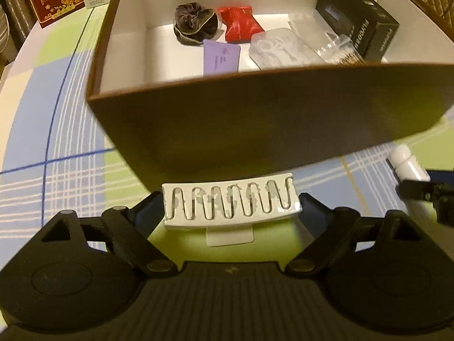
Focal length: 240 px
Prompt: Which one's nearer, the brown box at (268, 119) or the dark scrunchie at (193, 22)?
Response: the brown box

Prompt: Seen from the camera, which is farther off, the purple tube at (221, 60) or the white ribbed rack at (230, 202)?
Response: the purple tube

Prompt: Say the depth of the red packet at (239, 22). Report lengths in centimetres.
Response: 27.7 centimetres

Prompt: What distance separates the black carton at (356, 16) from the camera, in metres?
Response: 0.242 metres

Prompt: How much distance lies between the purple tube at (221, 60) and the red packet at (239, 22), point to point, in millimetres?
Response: 77 millimetres

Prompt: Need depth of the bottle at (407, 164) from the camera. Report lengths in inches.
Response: 7.2 inches

